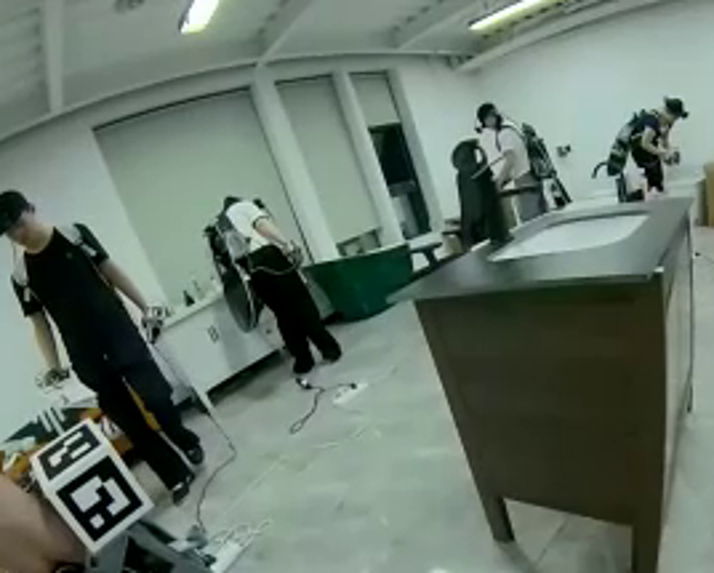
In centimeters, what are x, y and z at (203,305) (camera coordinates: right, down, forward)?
(-117.7, 10.5, 318.3)

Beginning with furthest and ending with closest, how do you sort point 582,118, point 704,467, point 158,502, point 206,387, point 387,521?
point 582,118 > point 206,387 > point 158,502 > point 387,521 > point 704,467

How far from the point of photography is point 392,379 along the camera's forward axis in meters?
2.29

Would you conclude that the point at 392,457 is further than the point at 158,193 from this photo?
No

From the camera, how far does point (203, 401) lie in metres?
3.01

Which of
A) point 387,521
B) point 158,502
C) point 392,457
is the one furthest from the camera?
point 158,502

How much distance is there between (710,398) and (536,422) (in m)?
0.99

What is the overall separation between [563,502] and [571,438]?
0.20 metres

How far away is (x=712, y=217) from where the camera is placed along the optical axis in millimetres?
3187

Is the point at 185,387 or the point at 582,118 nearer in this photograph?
the point at 185,387

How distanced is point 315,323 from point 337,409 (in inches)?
34.23

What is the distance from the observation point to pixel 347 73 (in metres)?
4.55

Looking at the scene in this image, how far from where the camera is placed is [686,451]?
89.9 centimetres

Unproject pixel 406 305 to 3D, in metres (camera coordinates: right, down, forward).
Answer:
(0.453, 0.164, 3.827)

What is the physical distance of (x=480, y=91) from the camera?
5442mm

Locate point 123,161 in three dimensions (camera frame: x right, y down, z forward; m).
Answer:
(-1.945, -1.122, 3.439)

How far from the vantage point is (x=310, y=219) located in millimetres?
4217

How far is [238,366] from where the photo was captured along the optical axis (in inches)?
129.27

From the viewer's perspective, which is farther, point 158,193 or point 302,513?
point 158,193

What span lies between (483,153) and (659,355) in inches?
84.26

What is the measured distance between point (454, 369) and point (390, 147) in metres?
4.54

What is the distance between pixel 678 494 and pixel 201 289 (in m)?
3.71

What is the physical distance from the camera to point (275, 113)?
4.11 meters
